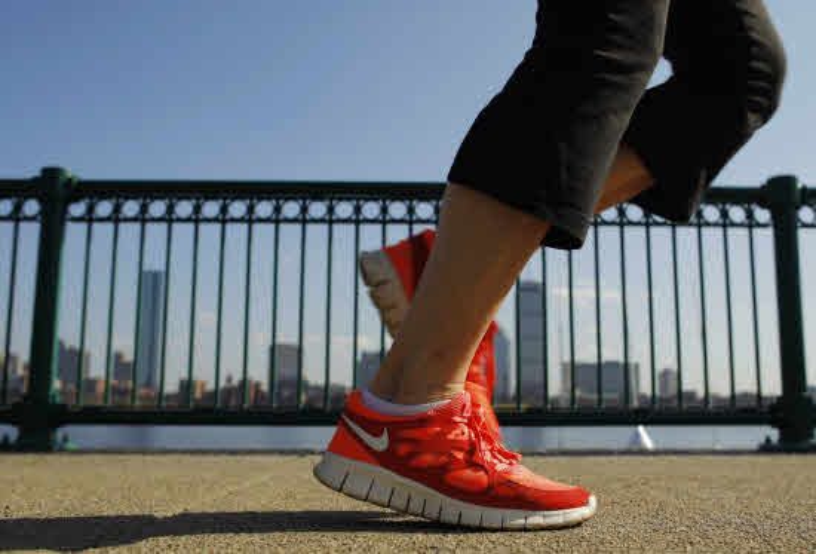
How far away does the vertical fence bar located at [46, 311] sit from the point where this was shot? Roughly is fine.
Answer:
4.4 m
